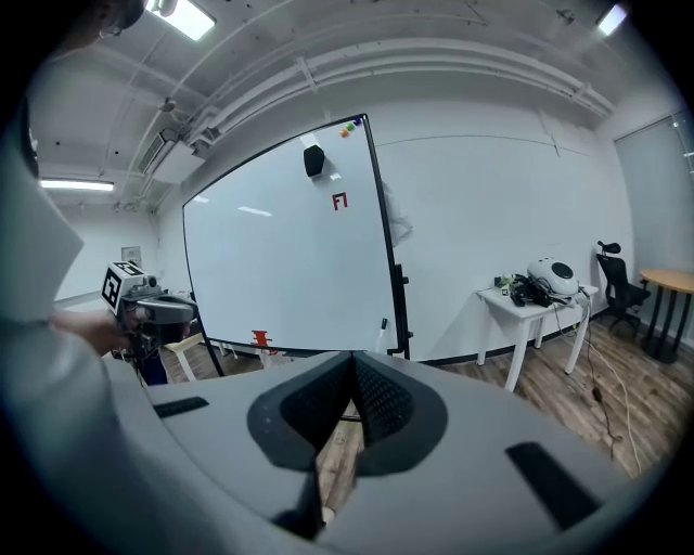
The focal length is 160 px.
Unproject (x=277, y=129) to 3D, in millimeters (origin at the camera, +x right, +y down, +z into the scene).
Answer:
(-873, -1741, 1503)

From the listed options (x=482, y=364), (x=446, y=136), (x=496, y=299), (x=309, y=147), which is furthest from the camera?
(x=482, y=364)

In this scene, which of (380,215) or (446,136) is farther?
(446,136)

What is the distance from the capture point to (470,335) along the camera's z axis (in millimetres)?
1345

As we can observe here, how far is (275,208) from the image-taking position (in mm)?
607

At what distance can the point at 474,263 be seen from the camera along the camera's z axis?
125.6 centimetres

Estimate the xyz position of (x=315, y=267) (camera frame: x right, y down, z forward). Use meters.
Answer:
(-0.128, -0.022, 0.601)

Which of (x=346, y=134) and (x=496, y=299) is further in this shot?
(x=496, y=299)

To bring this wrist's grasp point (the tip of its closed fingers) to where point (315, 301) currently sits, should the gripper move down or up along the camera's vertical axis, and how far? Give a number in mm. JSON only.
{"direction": "down", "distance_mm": 59}

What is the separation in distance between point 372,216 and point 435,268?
107.6cm

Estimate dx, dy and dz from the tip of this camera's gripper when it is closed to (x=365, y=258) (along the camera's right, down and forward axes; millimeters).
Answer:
(64, -103, 448)

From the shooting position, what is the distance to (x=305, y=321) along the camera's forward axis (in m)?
0.646

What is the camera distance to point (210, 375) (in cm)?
167.5

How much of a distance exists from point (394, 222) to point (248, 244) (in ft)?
2.034

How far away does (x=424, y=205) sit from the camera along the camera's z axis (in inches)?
50.72

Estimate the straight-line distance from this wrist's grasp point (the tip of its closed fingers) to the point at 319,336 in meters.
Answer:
0.585

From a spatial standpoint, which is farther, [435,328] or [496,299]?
[435,328]

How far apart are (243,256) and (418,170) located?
1.493 metres

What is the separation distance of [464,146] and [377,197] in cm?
146.5

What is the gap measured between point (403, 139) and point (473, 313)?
1764 mm

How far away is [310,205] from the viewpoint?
1.874ft

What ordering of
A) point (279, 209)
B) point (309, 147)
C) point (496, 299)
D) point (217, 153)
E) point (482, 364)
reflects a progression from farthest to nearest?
point (217, 153) → point (482, 364) → point (496, 299) → point (279, 209) → point (309, 147)

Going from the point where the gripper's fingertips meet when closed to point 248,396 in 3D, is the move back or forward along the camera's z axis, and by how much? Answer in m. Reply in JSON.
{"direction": "back", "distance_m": 0.060}

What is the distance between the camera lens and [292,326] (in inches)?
26.23

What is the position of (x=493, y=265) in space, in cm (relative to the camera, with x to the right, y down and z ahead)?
(132.3, -7.4, 120.7)

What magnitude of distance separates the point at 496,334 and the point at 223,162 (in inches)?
157.64

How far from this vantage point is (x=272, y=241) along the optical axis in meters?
0.629
